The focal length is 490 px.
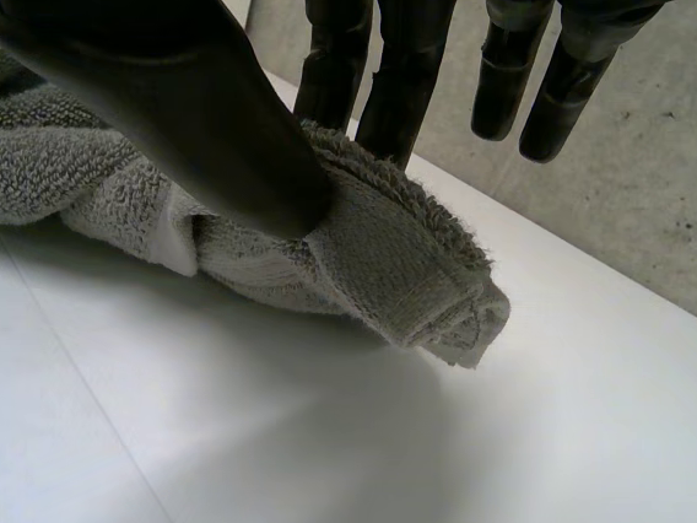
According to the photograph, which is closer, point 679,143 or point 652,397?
point 652,397

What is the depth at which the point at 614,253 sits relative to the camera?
0.55m

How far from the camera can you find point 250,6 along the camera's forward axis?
0.88 meters

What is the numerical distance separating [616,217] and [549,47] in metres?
0.22

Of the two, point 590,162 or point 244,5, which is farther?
point 244,5

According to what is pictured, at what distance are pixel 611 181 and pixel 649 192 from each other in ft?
0.13

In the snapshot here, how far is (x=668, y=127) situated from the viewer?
0.50 metres

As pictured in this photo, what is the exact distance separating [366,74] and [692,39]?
41.7cm

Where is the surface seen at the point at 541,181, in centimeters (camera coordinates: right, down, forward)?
(23.8, -9.9, 59.5)

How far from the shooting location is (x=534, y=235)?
560 mm

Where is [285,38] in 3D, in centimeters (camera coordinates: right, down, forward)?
(-11.1, -39.2, 85.0)

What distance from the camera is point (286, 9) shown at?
0.84 m

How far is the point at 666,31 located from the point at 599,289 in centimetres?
27.4

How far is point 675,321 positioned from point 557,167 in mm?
214

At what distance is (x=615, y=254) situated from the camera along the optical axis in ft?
1.81

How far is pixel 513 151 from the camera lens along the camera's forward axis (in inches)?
24.13

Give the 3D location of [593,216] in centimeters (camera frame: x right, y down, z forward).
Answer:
(28.6, -5.2, 56.2)

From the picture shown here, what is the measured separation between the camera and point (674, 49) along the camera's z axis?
48.9 centimetres

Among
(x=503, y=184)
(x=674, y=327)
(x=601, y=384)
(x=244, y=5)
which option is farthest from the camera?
(x=244, y=5)

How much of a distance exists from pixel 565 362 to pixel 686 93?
1.109 ft

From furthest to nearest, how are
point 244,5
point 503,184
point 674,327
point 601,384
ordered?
point 244,5
point 503,184
point 674,327
point 601,384

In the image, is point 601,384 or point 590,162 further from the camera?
point 590,162

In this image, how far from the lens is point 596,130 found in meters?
0.55
